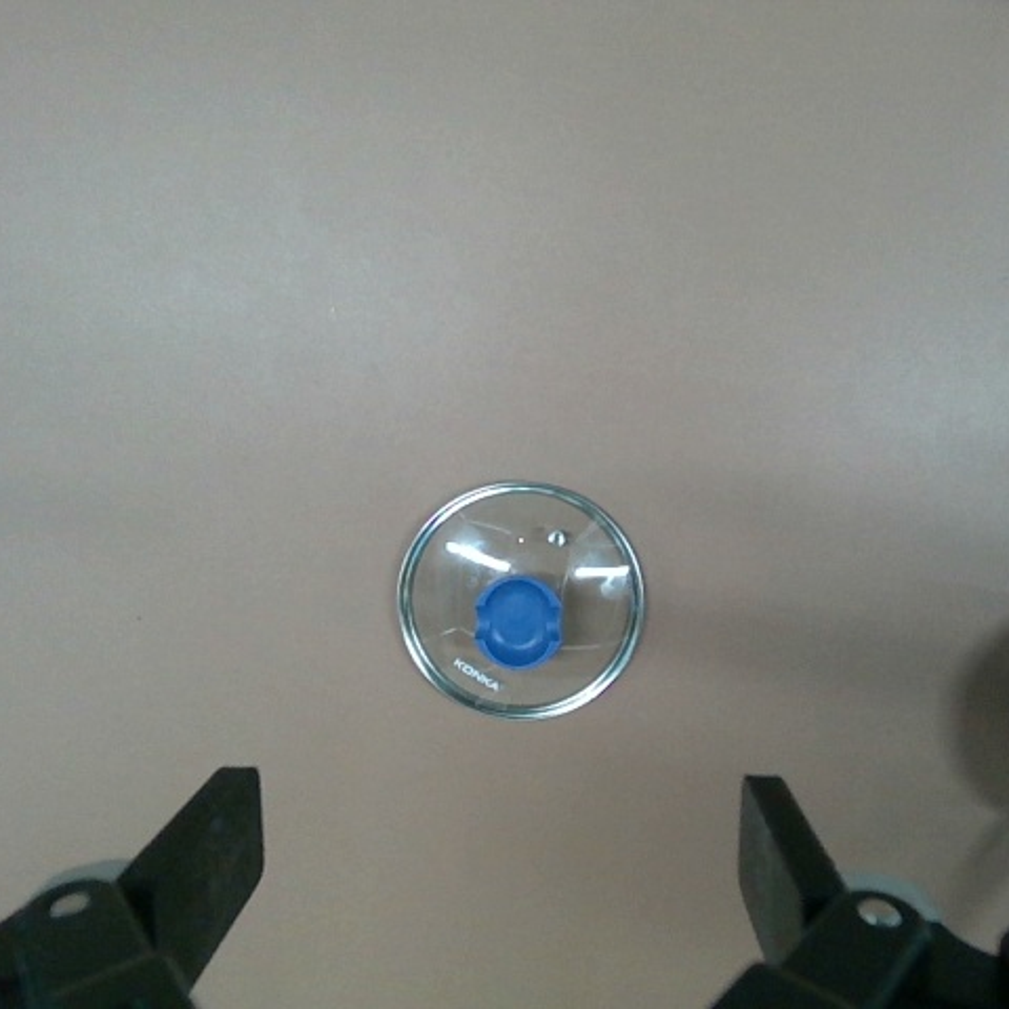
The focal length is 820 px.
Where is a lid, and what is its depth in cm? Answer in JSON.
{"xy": [522, 619], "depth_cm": 51.6}
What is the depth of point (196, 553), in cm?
57.1
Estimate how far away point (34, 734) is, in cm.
58.9
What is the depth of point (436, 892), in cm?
61.2
